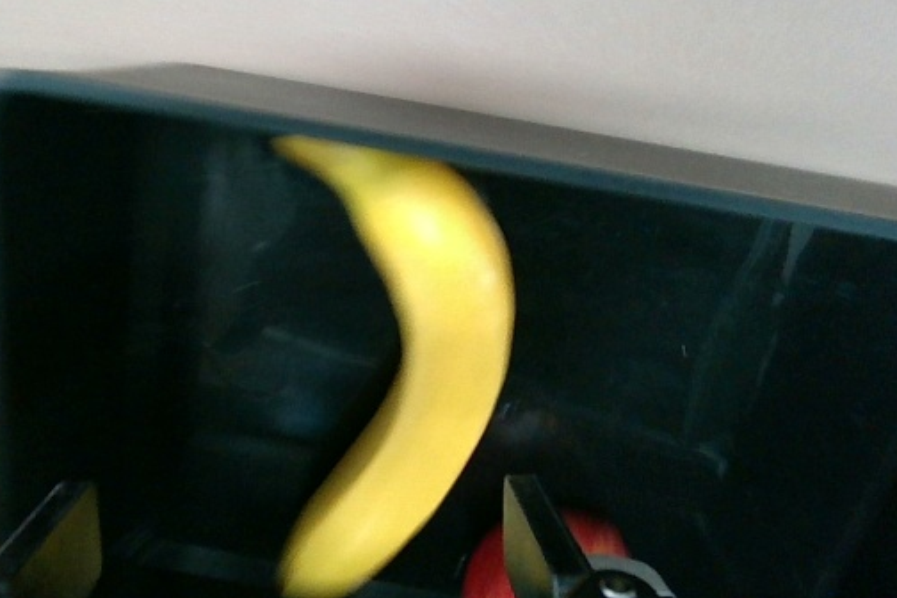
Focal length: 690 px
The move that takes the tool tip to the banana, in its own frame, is 1.3 inches right, 2.3 inches up and 1.2 inches forward.
